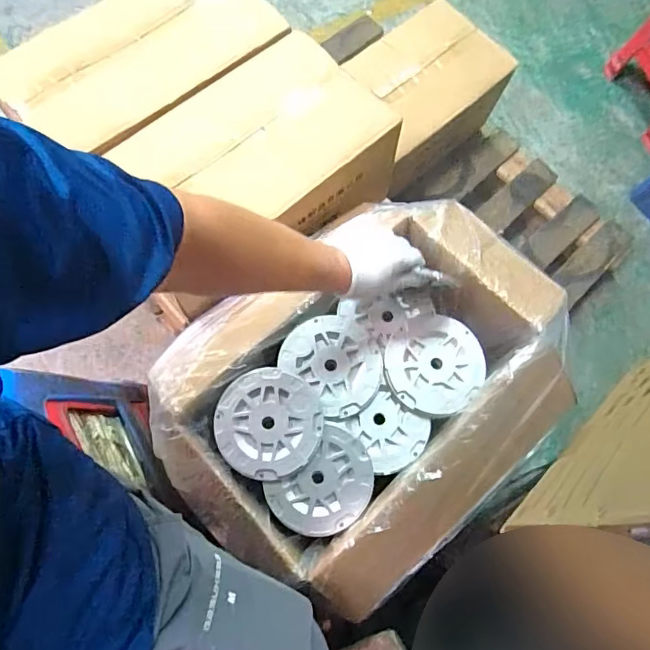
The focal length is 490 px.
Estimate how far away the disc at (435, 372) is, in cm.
67.3
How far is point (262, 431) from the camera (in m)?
0.630
